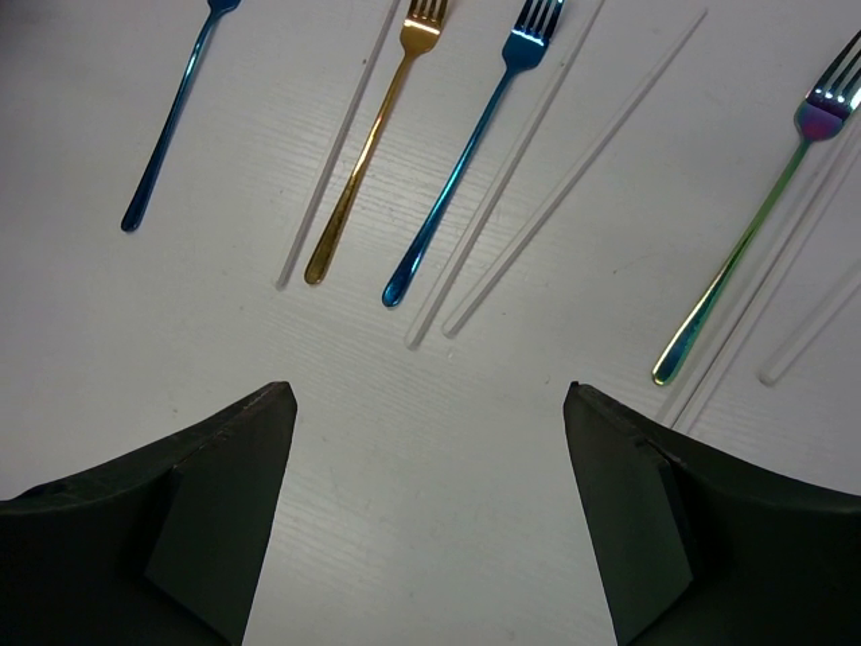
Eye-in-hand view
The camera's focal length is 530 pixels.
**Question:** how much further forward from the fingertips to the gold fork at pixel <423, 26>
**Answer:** 259mm

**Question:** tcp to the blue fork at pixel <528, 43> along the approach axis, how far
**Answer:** 237mm

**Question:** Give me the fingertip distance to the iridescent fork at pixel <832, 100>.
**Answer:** 277mm

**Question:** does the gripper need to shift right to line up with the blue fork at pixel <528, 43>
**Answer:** yes

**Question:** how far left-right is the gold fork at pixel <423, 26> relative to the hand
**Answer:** left 4mm

